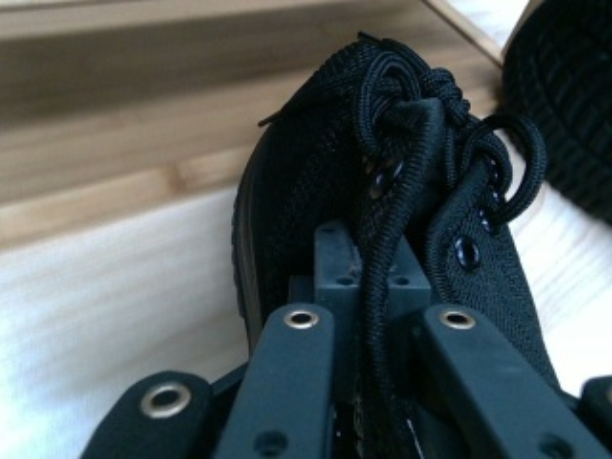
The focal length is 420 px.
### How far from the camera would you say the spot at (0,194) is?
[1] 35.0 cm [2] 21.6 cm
[2]

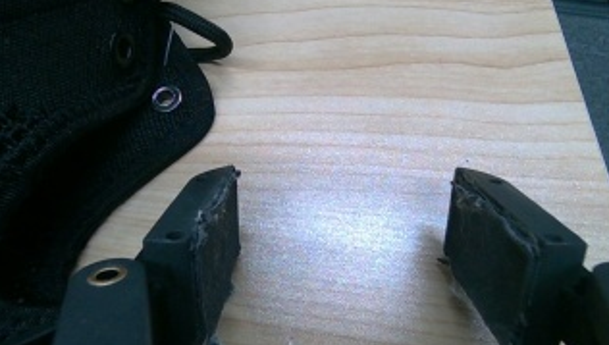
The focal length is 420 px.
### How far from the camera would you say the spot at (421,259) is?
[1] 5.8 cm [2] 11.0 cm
[2]

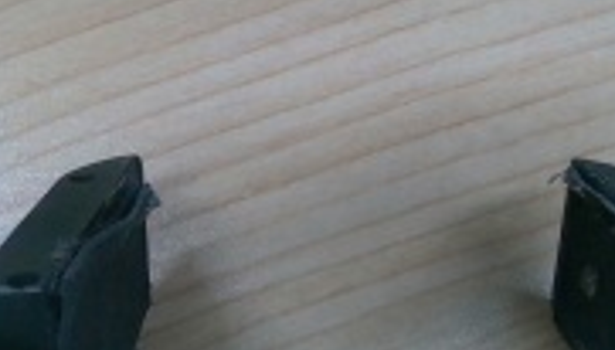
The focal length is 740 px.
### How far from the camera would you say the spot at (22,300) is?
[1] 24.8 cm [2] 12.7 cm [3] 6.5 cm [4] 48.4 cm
[3]

